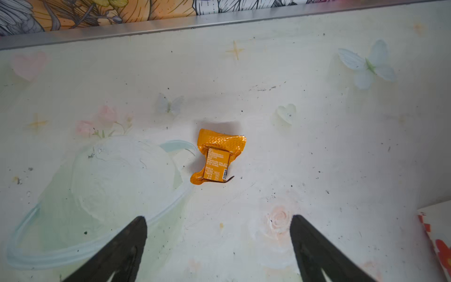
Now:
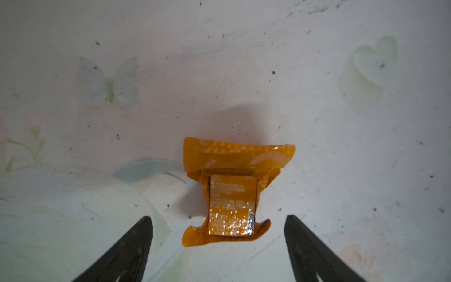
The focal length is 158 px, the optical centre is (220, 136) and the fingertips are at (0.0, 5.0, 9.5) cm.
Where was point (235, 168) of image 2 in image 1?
[220, 146]
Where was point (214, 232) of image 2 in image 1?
[206, 177]
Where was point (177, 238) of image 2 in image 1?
[185, 185]
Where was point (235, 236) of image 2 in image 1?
[216, 180]
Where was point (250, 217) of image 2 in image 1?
[224, 171]
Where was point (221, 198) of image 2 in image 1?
[212, 160]
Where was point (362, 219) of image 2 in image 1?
[285, 191]
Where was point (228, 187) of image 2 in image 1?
[216, 154]
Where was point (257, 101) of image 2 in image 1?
[234, 121]
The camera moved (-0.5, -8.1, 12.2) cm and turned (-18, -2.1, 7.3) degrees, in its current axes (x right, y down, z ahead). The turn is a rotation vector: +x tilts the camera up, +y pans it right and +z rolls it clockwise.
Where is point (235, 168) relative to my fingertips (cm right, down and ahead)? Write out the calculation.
Same point in image 1: (220, 146)
Lens distortion: small
Corrected for the turn = (220, 146) rotated by (18, 2.1, -7.3) degrees = (224, 95)
Parallax in y = 95 − 168 = -73 px
Pixels from centre = 95 − 136 = -41 px
Depth = (focal length × move down − pixels from centre × move ahead) / parallax = (158 × (-8.1) − (-41) × 12.2) / (-73) = (-1279.8 − (-500.2)) / (-73) = -779.6 / (-73) = 10.7 cm
Right of the camera ≈ 1.0 cm
Down from the camera ≈ 2.0 cm
From the fingertips = (right, down, depth) − fingertips = (1.0, 2.0, 10.7) − (0.0, 5.0, 9.5) = (1.0, -3.0, 1.2) cm
Between the fingers? no
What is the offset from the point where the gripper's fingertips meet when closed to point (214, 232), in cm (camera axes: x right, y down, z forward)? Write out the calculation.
Same point in image 1: (206, 177)
Lens distortion: small
Corrected for the turn = (206, 177) rotated by (18, 2.1, -7.3) degrees = (214, 128)
Parallax in y = 128 − 232 = -104 px
Pixels from centre = 128 − 136 = -8 px
Depth = (focal length × move down − pixels from centre × move ahead) / parallax = (158 × (-8.1) − (-8) × 12.2) / (-104) = (-1279.8 − (-97.6)) / (-104) = -1182.2 / (-104) = 11.4 cm
Right of the camera ≈ -0.5 cm
Down from the camera ≈ 6.5 cm
From the fingertips = (right, down, depth) − fingertips = (-0.5, 6.5, 11.4) − (0.0, 5.0, 9.5) = (-0.5, 1.5, 1.9) cm
Between the fingers? no
